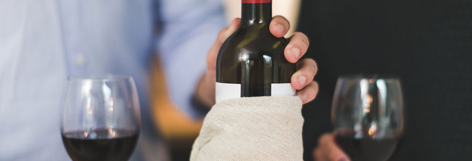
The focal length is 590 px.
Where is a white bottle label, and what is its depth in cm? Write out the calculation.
Position in the image: (236, 90)
Edges: (215, 92), (294, 88)
Apparent span = √((294 - 215)² + (92 - 88)²) = 79 px
Actual span ≈ 7.4 cm
Distance = focal length × actual span / apparent span = 590 × 7.4 / 79 = 55.3 cm
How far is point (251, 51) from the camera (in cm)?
56.6
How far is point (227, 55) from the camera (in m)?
0.586
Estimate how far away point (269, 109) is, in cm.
53.6
